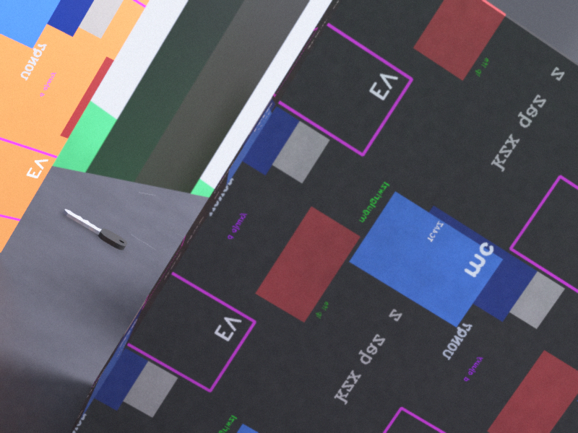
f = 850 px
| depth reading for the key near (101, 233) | 21.2 inches |
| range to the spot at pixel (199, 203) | 32.8 inches |
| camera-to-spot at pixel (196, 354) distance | 11.3 inches |
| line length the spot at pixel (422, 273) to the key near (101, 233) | 11.9 inches |
